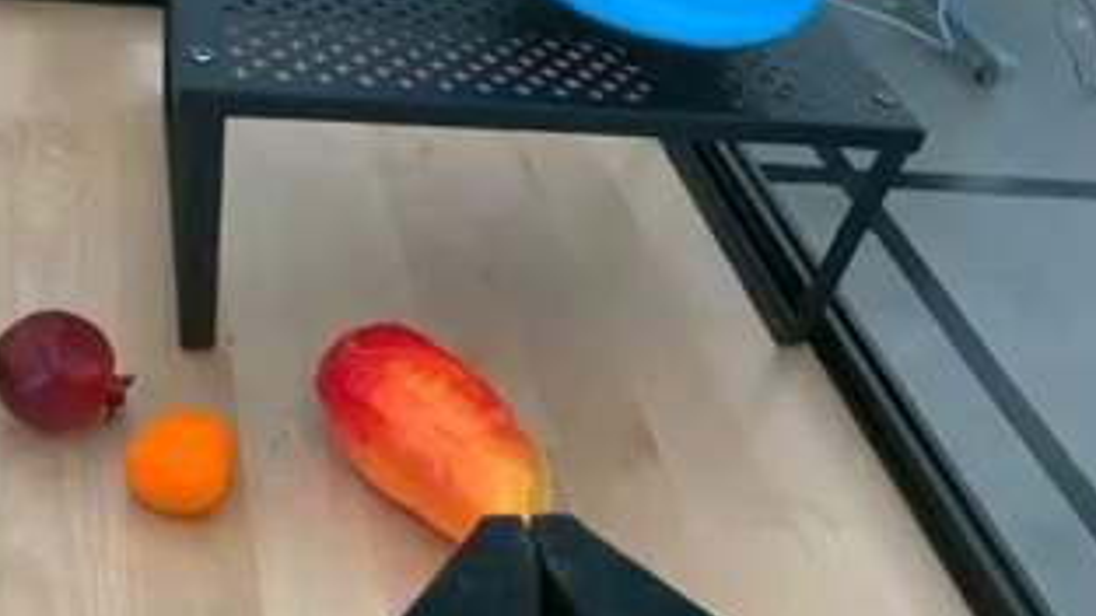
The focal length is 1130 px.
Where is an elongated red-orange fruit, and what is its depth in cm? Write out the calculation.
Position in the image: (425, 428)
Endpoints: (377, 489), (486, 380)
Apparent size = √((486 − 377)² + (489 − 380)²) = 154 px
True size ≈ 6.1 cm
Distance = focal length × true size / apparent size = 1130 × 6.1 / 154 = 44.8 cm
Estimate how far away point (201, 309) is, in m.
0.49
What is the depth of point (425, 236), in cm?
59.7
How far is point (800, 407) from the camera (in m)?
0.55
